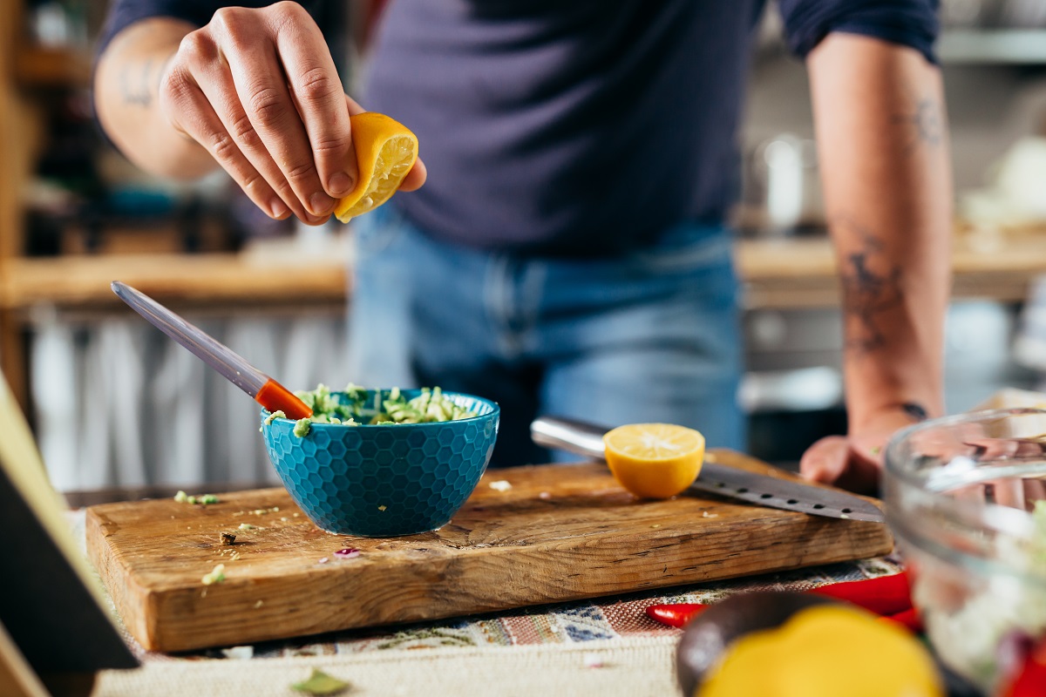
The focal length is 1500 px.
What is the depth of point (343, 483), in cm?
86.2
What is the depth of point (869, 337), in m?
1.184
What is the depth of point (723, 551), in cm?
91.0
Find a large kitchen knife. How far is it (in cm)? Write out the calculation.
Pixel: (716, 476)
Edge pixels: (530, 425), (882, 519)
Span in pixels = √((882 − 530)² + (519 − 425)²) = 364 px
Physical span ≈ 23.7 cm
Distance = focal length × physical span / span in pixels = 1500 × 23.7 / 364 = 97.7 cm
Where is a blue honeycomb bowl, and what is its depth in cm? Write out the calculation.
Pixel: (385, 470)
Edge pixels: (281, 477), (490, 456)
Span in pixels = √((490 − 281)² + (477 − 456)²) = 210 px
Physical span ≈ 12.2 cm
Distance = focal length × physical span / span in pixels = 1500 × 12.2 / 210 = 87.1 cm
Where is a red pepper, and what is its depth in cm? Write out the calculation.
Pixel: (845, 591)
Edge pixels: (647, 612), (910, 597)
Span in pixels = √((910 − 647)² + (612 − 597)²) = 263 px
Physical span ≈ 14.3 cm
Distance = focal length × physical span / span in pixels = 1500 × 14.3 / 263 = 81.6 cm
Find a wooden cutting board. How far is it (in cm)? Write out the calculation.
Pixel: (444, 564)
Edge pixels: (105, 576), (884, 525)
Span in pixels = √((884 − 105)² + (576 − 525)²) = 781 px
Physical span ≈ 45.4 cm
Distance = focal length × physical span / span in pixels = 1500 × 45.4 / 781 = 87.2 cm
